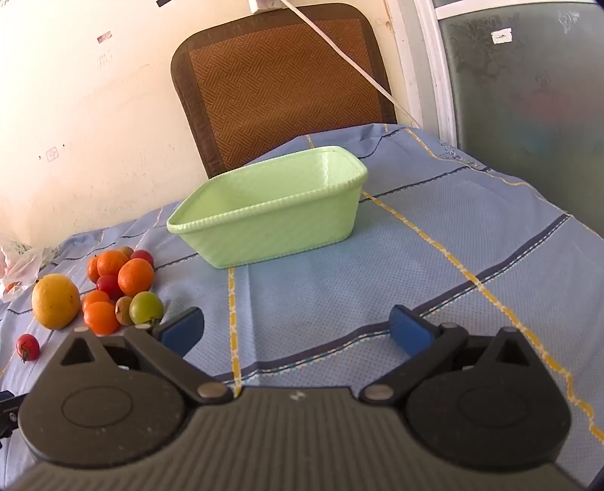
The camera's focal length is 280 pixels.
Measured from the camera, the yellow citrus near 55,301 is 20.1 centimetres away.
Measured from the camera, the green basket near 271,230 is 21.7 centimetres away.
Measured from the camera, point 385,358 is 12.9 centimetres away.
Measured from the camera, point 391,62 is 46.7 centimetres away.
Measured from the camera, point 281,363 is 14.3 centimetres away.
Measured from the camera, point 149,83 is 40.5 centimetres away.
